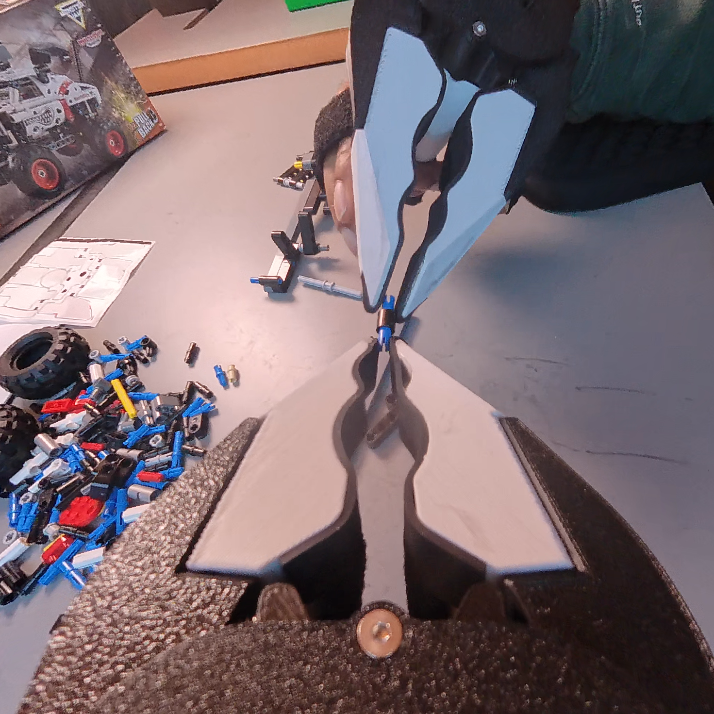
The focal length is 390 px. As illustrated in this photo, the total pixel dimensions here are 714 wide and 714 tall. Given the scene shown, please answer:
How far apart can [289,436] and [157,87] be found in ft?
2.486

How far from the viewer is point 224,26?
26.83 inches

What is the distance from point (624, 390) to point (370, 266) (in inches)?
5.92

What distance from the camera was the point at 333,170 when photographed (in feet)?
0.601

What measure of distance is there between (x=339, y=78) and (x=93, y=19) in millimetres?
265

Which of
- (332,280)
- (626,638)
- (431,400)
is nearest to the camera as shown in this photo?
(626,638)

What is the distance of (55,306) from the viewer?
0.357 m

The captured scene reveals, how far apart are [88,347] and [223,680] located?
32.1 centimetres

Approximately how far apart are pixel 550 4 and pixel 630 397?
175 mm

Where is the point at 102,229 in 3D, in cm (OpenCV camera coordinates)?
(-25.5, -12.7, 43.7)

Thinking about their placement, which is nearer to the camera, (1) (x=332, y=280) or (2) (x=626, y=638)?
(2) (x=626, y=638)

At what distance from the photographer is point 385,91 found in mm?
152

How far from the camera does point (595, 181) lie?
0.271 m

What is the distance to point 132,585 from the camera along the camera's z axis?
62mm

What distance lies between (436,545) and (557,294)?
223mm

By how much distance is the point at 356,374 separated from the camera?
0.378 feet

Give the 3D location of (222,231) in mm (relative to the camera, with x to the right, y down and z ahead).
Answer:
(-119, -112, 381)

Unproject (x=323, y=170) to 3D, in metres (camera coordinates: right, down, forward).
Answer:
(-0.014, -0.087, 0.193)

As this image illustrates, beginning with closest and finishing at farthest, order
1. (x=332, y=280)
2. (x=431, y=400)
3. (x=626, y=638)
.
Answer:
(x=626, y=638) < (x=431, y=400) < (x=332, y=280)

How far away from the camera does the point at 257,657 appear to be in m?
0.048

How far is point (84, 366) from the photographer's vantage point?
29.9 centimetres
